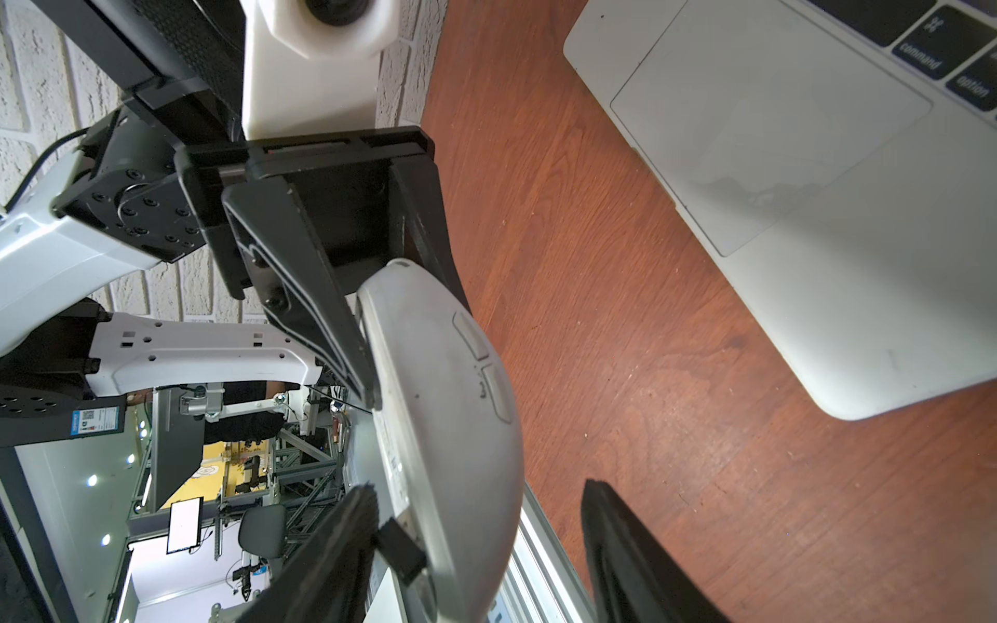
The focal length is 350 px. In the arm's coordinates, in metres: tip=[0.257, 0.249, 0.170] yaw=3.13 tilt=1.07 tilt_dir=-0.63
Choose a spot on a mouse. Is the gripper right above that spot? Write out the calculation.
Mouse: pixel (442, 404)
Going straight down, the gripper lands at: (483, 505)
Error right in the picture: about -0.001 m
Error up in the picture: about 0.027 m
Picture right, in the arm's axes = (cos(yaw), sin(yaw)) = (cos(3.13), sin(3.13)) = (-1.000, 0.012)
Picture up, in the arm's axes = (-sin(yaw), cos(yaw)) = (-0.012, -1.000)
Move = error right * picture right + error up * picture up = -0.001 * (-1.000, 0.012) + 0.027 * (-0.012, -1.000) = (0.001, -0.027) m
Goal = tip + move = (0.257, 0.249) + (0.001, -0.027) = (0.258, 0.222) m
Length of the move = sqrt(0.001^2 + (-0.027)^2) = 0.027 m
Lined up (within 0.02 m)? 0.027 >= 0.02, so no
